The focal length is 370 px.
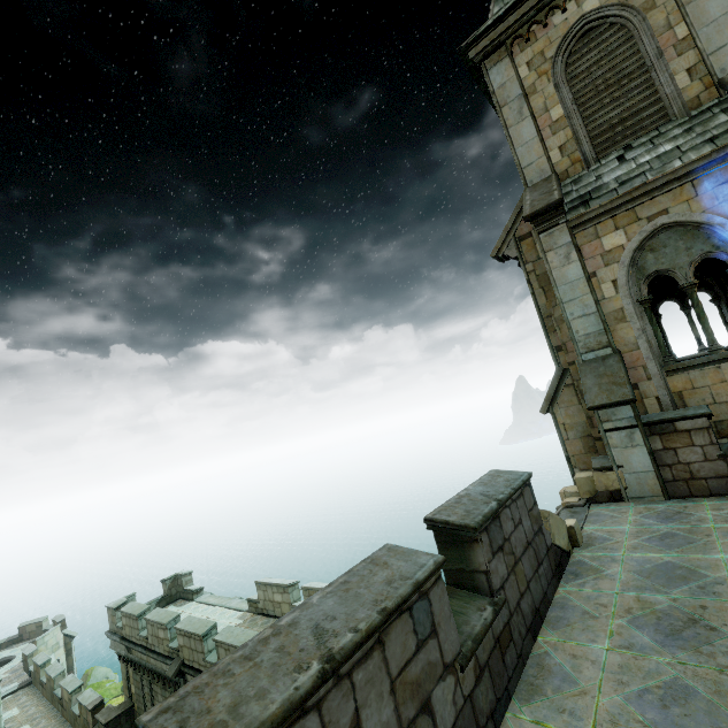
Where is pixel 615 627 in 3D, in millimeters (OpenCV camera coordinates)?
(2969, 3106, 4323)

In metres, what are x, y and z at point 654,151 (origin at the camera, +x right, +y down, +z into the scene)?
(6.58, -4.80, 8.32)

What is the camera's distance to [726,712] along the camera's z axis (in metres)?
3.02

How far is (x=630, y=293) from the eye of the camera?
330 inches

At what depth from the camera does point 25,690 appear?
25.4 m

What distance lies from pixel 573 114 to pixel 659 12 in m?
2.42

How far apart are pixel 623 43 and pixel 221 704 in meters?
14.1

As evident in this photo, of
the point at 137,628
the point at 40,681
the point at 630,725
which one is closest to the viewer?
the point at 630,725

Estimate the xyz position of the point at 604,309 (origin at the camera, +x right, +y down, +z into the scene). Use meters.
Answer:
(5.71, -1.28, 8.73)

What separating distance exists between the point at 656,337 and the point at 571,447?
11.4ft

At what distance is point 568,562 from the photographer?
20.0ft

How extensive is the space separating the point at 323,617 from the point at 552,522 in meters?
4.81

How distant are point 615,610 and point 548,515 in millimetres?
1560

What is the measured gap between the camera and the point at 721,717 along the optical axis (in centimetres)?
300

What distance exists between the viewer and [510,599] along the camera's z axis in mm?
4244

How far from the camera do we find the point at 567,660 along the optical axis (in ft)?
13.1

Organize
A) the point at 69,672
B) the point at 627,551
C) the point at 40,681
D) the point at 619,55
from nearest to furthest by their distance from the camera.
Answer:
1. the point at 627,551
2. the point at 619,55
3. the point at 40,681
4. the point at 69,672

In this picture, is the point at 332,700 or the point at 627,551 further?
the point at 627,551

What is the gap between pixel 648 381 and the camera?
27.0 ft

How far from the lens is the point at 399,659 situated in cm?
272

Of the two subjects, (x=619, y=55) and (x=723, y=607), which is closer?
(x=723, y=607)

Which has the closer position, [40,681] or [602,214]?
[602,214]

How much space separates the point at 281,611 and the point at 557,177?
61.0 ft
